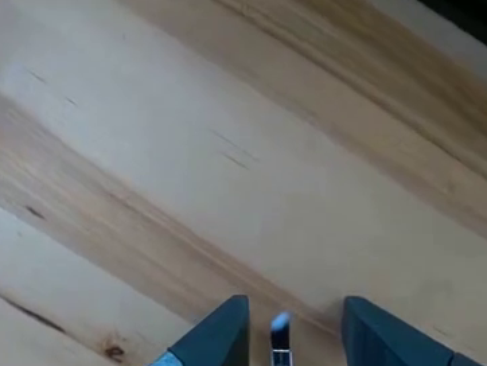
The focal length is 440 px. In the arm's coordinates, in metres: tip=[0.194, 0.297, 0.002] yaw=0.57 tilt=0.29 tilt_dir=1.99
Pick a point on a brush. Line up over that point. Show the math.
Brush: at (280, 328)
Going straight down, the gripper lands at: (304, 320)
Error right in the image: about -0.007 m
Error up in the image: about -0.002 m
Image right, in the arm's axes = (cos(yaw), sin(yaw)) = (cos(0.57), sin(0.57)) = (0.842, 0.540)
Image up, in the arm's axes = (-sin(yaw), cos(yaw)) = (-0.540, 0.842)
Move = error right * image right + error up * image up = -0.007 * (0.842, 0.540) + (-0.002) * (-0.540, 0.842) = (-0.005, -0.005) m
New position = tip + move = (0.194, 0.297) + (-0.005, -0.005) = (0.189, 0.292) m
Length of the move = sqrt((-0.005)^2 + (-0.005)^2) = 0.007 m
Lined up already (within 0.02 m)? 0.007 < 0.02, so yes
